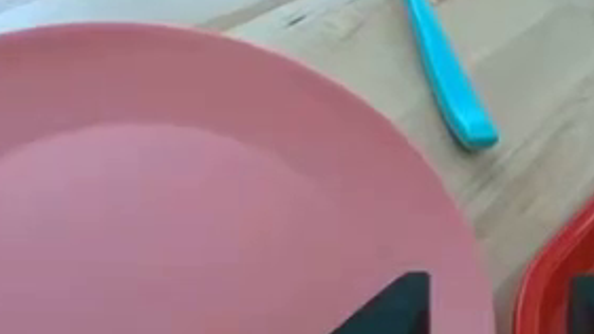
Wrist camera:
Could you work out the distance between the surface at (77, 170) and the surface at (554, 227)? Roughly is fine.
around 0.21 metres
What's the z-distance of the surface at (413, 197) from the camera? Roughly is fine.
around 0.30 metres
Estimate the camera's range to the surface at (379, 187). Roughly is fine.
around 0.31 metres
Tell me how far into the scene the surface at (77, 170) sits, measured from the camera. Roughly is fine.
around 0.29 metres
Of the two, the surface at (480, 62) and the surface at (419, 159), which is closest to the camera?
the surface at (419, 159)
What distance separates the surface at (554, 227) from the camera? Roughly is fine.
around 0.31 metres
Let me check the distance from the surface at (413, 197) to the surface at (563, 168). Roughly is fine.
around 0.09 metres
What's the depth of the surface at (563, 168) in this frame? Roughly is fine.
around 0.34 metres
